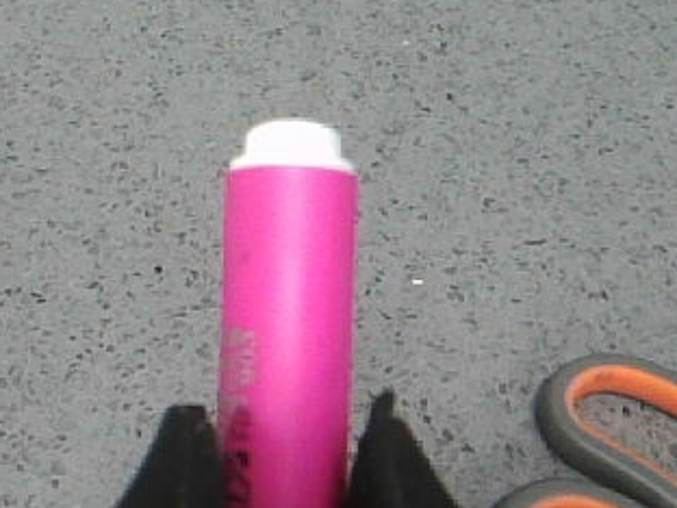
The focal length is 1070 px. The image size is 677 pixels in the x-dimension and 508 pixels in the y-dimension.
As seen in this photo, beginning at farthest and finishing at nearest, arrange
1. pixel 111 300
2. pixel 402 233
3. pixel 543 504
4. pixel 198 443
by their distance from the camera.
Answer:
pixel 402 233, pixel 111 300, pixel 543 504, pixel 198 443

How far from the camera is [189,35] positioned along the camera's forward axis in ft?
1.120

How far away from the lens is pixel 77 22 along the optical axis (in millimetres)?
341

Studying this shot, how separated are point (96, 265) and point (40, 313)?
0.065 feet

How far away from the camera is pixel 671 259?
298mm

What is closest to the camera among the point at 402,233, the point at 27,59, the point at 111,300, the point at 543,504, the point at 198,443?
the point at 198,443

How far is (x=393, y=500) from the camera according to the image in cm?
9.4

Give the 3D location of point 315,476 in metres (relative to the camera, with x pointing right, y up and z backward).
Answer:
(-0.002, -0.022, -0.106)

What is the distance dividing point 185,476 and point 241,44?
0.851 feet

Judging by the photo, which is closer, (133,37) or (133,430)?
(133,430)

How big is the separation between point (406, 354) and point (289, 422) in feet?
0.550

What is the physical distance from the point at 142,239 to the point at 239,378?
0.611 feet

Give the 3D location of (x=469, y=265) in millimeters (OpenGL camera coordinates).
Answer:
(35, -3, -291)

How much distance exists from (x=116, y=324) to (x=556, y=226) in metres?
0.124

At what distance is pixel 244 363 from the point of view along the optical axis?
108mm

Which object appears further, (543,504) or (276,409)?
(543,504)

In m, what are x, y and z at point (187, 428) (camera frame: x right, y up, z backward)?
(-0.015, -0.017, -0.108)

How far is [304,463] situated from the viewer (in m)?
0.106

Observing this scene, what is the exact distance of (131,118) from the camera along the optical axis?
1.038ft

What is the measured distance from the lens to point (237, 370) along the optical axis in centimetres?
10.9

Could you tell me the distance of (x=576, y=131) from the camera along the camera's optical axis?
1.073 feet

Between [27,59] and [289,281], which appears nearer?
[289,281]

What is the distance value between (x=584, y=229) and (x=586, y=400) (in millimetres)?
57
